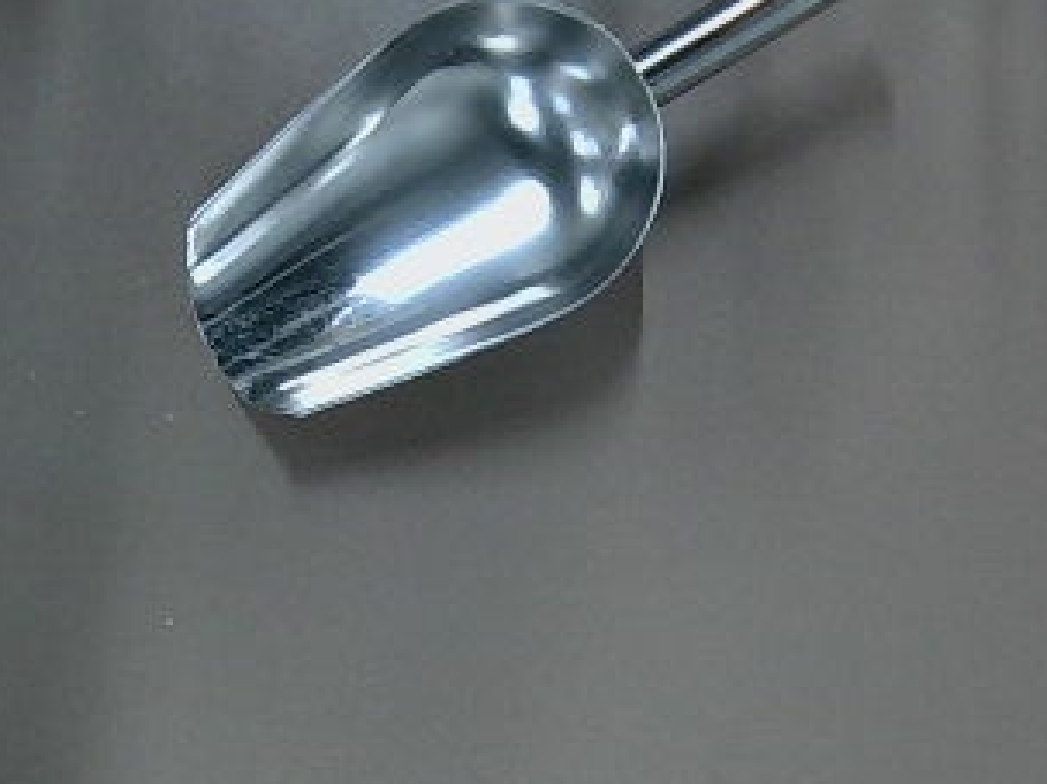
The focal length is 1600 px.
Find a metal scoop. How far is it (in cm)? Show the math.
Position in the image: (471, 184)
Opposite edges: (484, 0), (641, 235)
Size in the image = sqrt((641 - 484)^2 + (235 - 0)^2) = 283 px
True size: about 8.3 cm
Depth = focal length * true size / size in the image = 1600 * 8.3 / 283 = 46.9 cm
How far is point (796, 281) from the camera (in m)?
0.495
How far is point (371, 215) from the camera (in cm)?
46.6
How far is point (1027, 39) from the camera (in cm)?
50.5
